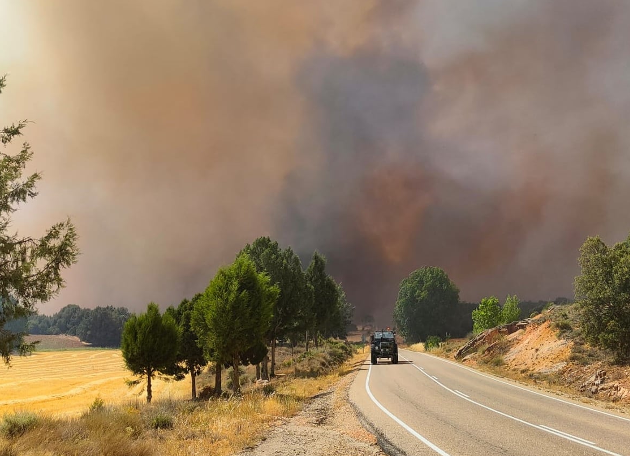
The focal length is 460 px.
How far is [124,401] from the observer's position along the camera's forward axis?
37.9m

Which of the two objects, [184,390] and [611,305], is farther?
[184,390]

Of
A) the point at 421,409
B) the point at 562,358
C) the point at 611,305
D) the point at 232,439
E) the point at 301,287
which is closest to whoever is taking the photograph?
the point at 232,439

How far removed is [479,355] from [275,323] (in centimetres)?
2146

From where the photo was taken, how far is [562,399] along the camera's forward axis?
19885 mm

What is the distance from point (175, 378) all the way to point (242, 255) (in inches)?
790

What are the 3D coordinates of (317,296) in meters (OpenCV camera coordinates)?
(0.69, 9.47, 63.82)

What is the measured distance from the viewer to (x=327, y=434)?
13372 mm

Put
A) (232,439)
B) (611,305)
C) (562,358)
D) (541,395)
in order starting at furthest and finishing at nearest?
1. (562,358)
2. (611,305)
3. (541,395)
4. (232,439)

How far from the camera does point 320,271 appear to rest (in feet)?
214

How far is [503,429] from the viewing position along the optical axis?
42.2ft

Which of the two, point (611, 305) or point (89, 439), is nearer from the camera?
point (89, 439)

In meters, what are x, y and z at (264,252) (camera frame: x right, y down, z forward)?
(-5.14, 2.60, 49.06)

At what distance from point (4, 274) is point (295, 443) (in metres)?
8.02

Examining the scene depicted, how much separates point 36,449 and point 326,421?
8.70 metres

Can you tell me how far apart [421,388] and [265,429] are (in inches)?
452

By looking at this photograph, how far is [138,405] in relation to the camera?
83.2 feet

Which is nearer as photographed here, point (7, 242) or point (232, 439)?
point (7, 242)

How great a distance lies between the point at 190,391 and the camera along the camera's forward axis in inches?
2019

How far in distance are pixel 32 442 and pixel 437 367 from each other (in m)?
32.4

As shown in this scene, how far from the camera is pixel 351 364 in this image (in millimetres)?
51949

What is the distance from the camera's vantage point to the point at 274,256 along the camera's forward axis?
48907 mm

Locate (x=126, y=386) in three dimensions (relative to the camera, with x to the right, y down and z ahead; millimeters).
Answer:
(-29828, 25365, 77110)
